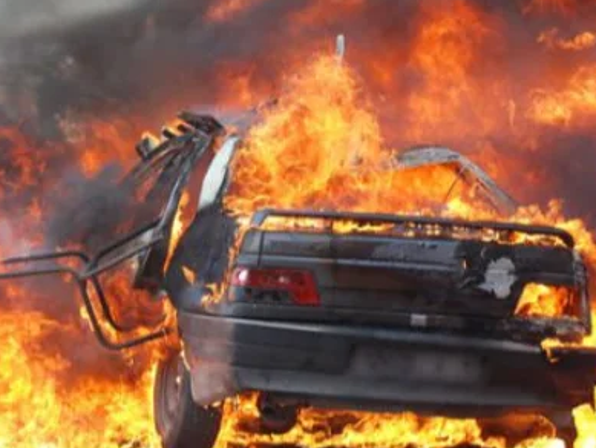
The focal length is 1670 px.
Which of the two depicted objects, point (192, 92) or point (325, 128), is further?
point (192, 92)

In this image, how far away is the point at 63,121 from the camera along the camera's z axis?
38.9 ft

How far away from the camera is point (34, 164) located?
10.3m

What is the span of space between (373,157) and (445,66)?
2.20 meters

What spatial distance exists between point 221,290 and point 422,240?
918mm

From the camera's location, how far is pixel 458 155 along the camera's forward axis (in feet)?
27.0

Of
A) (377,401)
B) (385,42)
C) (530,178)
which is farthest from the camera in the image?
(385,42)

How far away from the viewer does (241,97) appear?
11628mm

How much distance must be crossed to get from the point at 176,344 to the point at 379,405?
1.22m

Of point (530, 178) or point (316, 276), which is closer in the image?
point (316, 276)

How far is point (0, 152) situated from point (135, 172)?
6.44ft

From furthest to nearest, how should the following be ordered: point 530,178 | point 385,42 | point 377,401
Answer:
point 385,42 > point 530,178 > point 377,401

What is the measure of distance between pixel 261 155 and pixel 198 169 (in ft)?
1.16

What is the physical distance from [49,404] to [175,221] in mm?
1132

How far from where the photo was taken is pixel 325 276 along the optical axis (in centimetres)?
730

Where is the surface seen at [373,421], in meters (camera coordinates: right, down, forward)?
(0.37, 0.97, 8.22)

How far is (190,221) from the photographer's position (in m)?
8.05

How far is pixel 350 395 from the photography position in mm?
7240

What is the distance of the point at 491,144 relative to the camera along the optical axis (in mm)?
9127

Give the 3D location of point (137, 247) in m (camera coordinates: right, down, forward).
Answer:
(-0.77, 0.11, 8.05)

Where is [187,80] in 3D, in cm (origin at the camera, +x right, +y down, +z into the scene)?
(-80, -105, 1222)

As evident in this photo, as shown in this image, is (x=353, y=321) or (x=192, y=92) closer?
(x=353, y=321)

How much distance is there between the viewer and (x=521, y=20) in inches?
427
